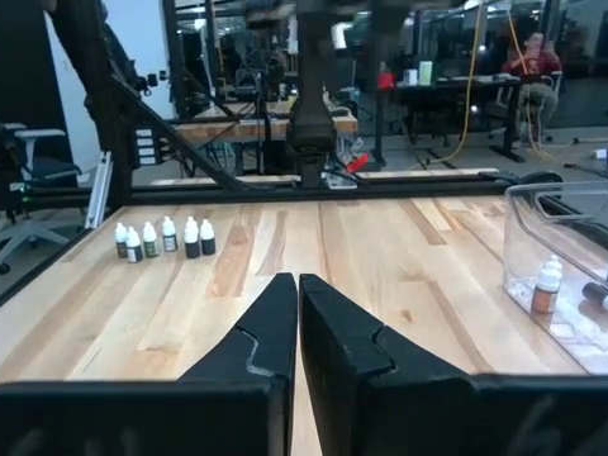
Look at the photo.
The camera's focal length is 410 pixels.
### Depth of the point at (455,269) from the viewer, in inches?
approx. 20.1 in

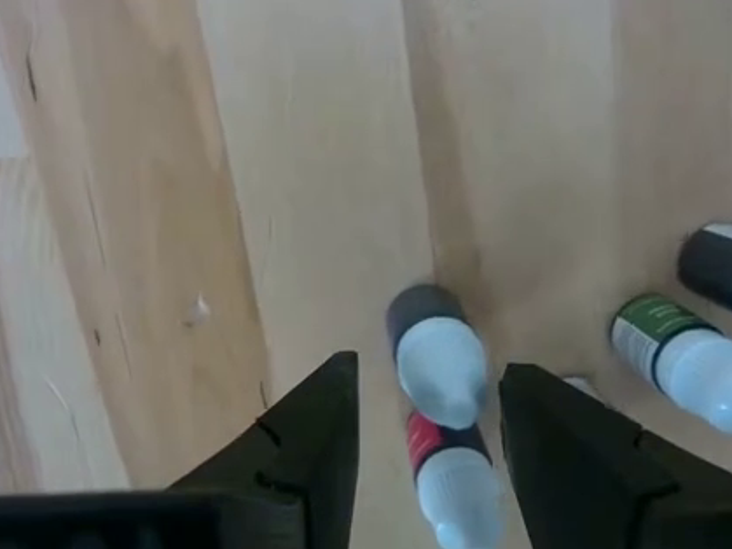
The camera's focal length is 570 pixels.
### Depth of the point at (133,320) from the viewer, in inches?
approx. 5.4 in

